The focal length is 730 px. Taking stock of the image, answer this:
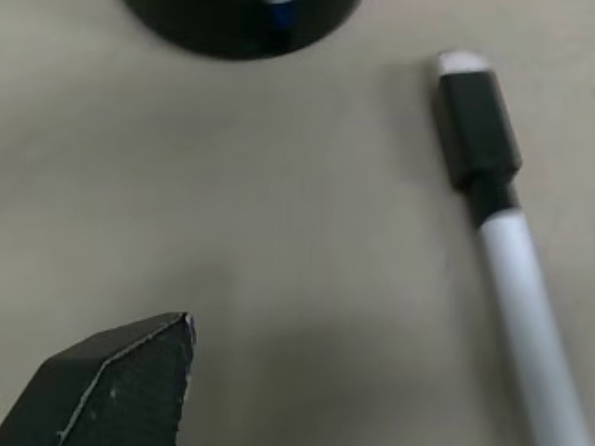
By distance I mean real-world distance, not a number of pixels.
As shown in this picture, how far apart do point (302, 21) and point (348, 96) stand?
0.065 ft

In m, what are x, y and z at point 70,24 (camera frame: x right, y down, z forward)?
(-0.053, -0.046, 0.180)

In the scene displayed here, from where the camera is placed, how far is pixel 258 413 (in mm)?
135

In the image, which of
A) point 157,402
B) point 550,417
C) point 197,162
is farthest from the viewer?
point 197,162

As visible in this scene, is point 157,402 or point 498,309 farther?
point 498,309

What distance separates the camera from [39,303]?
5.80 inches

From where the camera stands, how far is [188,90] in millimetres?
173

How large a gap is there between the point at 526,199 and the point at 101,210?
9.2 centimetres

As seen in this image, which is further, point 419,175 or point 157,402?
point 419,175

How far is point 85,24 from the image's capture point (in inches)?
7.10

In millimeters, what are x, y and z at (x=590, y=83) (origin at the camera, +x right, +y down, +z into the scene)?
(73, -35, 176)

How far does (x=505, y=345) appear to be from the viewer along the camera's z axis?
0.144 meters

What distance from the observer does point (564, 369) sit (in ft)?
0.459

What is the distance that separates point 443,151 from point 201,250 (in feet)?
0.194

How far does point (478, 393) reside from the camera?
0.455 ft

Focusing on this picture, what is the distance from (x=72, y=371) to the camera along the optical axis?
75 mm

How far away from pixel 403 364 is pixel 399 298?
0.56 inches

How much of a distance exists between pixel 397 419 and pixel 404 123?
0.070m

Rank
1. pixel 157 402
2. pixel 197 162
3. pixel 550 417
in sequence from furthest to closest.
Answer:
1. pixel 197 162
2. pixel 550 417
3. pixel 157 402

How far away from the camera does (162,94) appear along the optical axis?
0.173 m

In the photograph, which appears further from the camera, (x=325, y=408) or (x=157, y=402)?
(x=325, y=408)

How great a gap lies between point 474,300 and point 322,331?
33mm

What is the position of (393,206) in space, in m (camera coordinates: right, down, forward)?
(0.021, -0.003, 0.160)
